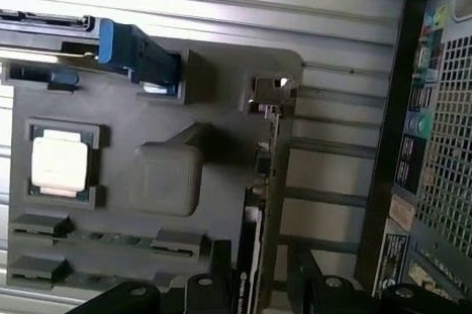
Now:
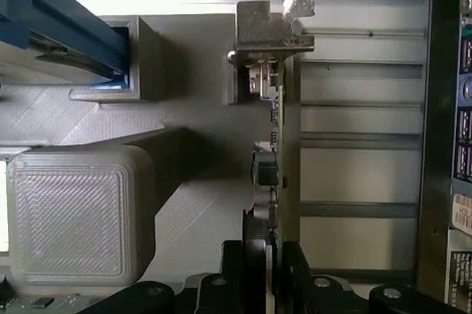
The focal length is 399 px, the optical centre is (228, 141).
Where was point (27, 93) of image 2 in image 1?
[98, 85]
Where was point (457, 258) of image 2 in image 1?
[390, 239]
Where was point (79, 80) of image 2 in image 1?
[142, 85]
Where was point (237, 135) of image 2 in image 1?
[245, 134]
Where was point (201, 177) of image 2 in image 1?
[217, 160]
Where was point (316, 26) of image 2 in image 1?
[312, 61]
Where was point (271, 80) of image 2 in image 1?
[272, 108]
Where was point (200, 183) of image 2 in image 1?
[217, 166]
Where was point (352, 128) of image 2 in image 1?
[329, 138]
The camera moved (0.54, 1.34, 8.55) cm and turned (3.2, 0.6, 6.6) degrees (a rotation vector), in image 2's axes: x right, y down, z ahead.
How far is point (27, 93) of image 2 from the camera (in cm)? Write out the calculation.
In image 1: (98, 85)
Lens distortion: small
With the camera's turn undone = (98, 85) rotated by (-3.2, -0.6, -6.6) degrees = (90, 123)
Shift in x = 90 - 27 = 63 px
Pixels from centre = 90 - 228 = -138 px
Depth = (focal length * move right - pixels from centre * move ahead) / shift = (399 * 0.54 - (-138) * 8.55) / 63 = (215.46 - (-1179.9)) / 63 = 1395.36 / 63 = 22.1 cm
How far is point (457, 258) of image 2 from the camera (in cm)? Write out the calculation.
In image 1: (390, 239)
Lens distortion: small
With the camera's turn undone = (390, 239) rotated by (-3.2, -0.6, -6.6) degrees = (399, 243)
Shift in x = 399 - 457 = -58 px
Pixels from centre = 399 - 228 = 171 px
Depth = (focal length * move right - pixels from centre * move ahead) / shift = (399 * 0.54 - 171 * 8.55) / (-58) = (215.46 - 1462.05) / (-58) = -1246.59 / (-58) = 21.5 cm
